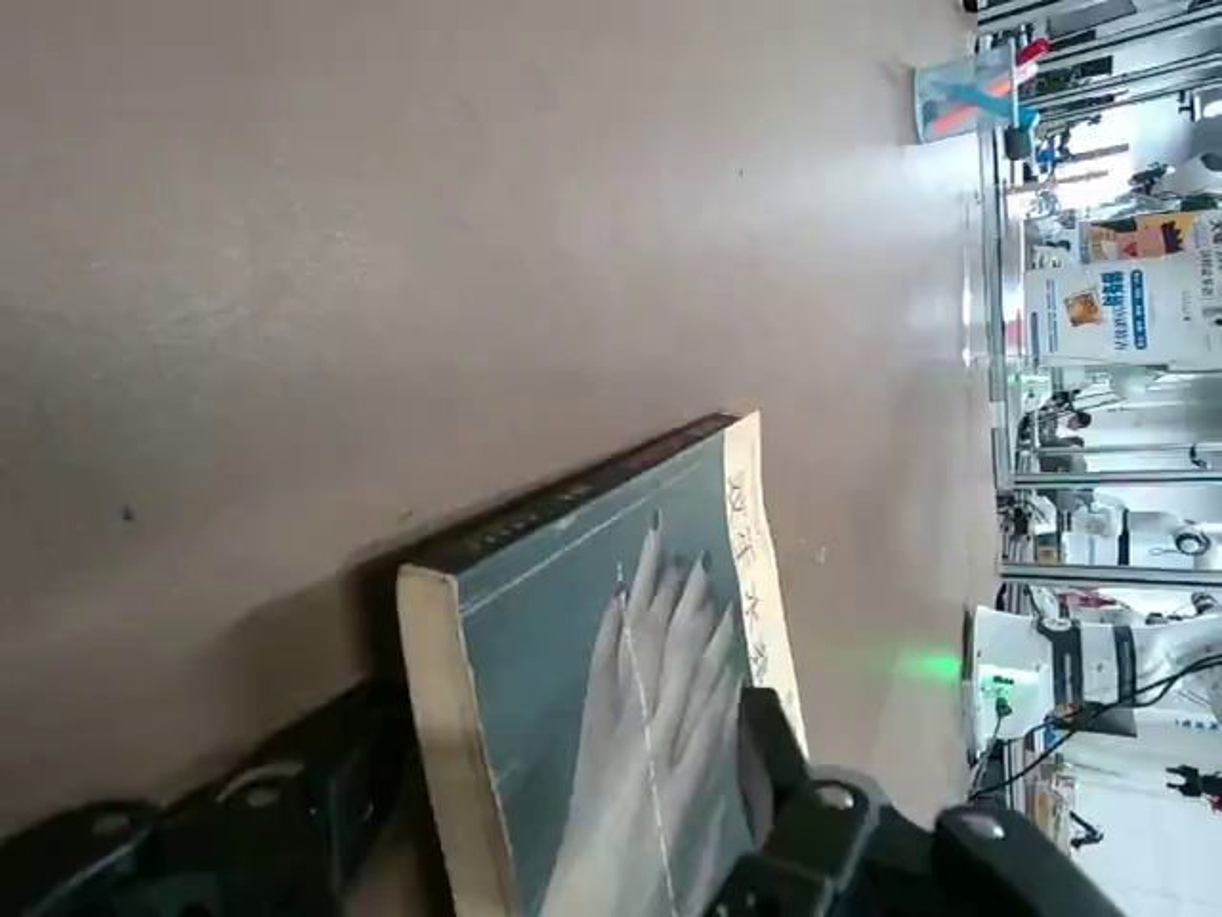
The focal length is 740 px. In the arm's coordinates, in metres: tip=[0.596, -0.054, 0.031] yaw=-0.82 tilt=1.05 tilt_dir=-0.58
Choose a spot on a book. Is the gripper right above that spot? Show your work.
Book: pixel (587, 629)
Where the gripper would land: (564, 707)
Error right in the picture ≈ 0.012 m
Error up in the picture ≈ 0.015 m
Picture right, in the arm's axes = (cos(yaw), sin(yaw)) = (cos(-0.82), sin(-0.82)) = (0.682, -0.731)
Picture up, in the arm's axes = (-sin(yaw), cos(yaw)) = (0.731, 0.682)
Move = error right × picture right + error up × picture up = 0.012 × (0.682, -0.731) + 0.015 × (0.731, 0.682) = (0.019, 0.001) m
New position = tip + move = (0.596, -0.054) + (0.019, 0.001) = (0.615, -0.053) m
Length of the move = √(0.019² + 0.001²) = 0.019 m
Lined up (within 0.02 m)? 0.019 < 0.02, so yes
